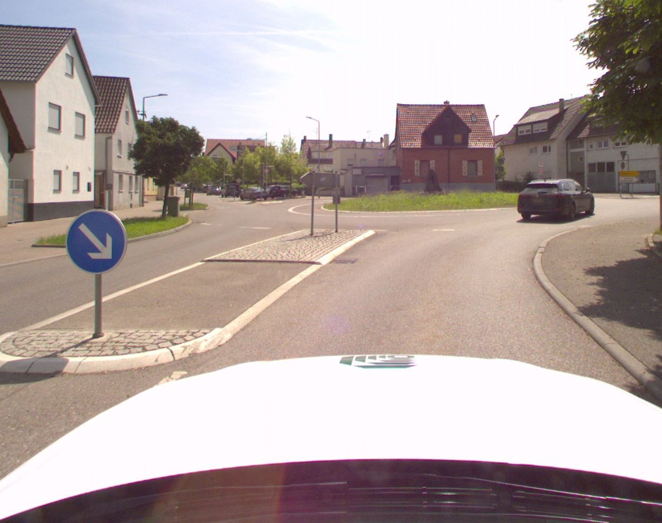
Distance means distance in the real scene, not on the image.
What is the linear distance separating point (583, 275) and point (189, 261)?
7173 mm

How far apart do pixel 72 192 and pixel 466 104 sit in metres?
38.3

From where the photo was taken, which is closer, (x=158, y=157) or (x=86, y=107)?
(x=158, y=157)

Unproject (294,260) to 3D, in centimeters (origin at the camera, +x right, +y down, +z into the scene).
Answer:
(-64, -6, 902)

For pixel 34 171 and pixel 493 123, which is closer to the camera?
pixel 34 171

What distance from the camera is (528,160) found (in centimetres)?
5348

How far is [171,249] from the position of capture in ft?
37.3

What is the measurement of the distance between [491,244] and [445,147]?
35972mm

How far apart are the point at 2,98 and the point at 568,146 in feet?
170

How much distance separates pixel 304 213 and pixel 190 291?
1749 centimetres

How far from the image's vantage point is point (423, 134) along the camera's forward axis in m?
44.8

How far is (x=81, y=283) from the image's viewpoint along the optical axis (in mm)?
7859

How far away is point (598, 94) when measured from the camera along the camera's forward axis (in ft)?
25.9

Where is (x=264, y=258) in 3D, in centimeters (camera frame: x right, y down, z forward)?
(-124, -9, 920)

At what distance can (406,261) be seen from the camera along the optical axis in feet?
28.1

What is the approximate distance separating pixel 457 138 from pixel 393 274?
4020 centimetres

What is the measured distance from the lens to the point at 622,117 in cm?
730

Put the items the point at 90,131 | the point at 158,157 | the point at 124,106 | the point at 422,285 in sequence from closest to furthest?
the point at 422,285 < the point at 158,157 < the point at 90,131 < the point at 124,106

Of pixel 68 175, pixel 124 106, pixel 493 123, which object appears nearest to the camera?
pixel 68 175

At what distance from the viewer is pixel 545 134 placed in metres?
50.9

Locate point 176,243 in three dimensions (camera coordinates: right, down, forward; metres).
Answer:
(-4.05, -0.56, 12.78)

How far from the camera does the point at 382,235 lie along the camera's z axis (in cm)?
1273

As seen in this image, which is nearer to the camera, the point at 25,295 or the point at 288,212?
the point at 25,295
